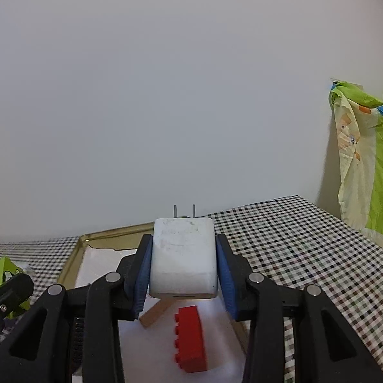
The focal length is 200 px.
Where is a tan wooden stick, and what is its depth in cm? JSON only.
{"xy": [156, 312], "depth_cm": 18.8}
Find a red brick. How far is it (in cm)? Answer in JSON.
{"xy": [189, 340], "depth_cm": 13.1}
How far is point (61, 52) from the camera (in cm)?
28.1
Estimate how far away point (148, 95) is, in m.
0.34
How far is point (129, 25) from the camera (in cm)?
28.5
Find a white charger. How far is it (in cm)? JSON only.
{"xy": [184, 258], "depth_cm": 10.3}
